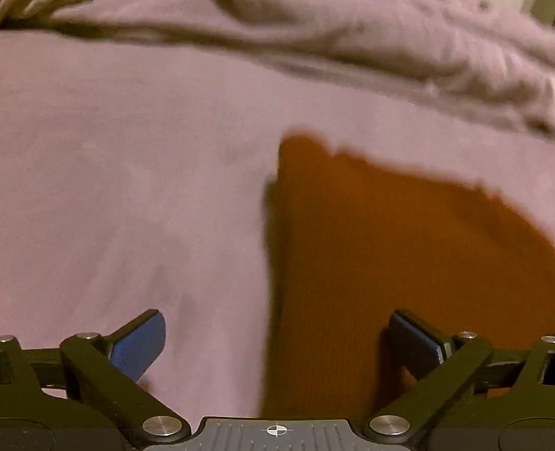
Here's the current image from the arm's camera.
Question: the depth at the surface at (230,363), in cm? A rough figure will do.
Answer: roughly 20 cm

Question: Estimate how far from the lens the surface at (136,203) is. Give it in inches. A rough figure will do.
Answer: roughly 11 in

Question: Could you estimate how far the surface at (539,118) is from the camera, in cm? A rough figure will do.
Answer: roughly 52 cm

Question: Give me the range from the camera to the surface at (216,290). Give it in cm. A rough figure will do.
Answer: roughly 23 cm

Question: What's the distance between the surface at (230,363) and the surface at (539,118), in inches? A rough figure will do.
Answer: roughly 24 in

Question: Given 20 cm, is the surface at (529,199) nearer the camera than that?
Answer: no

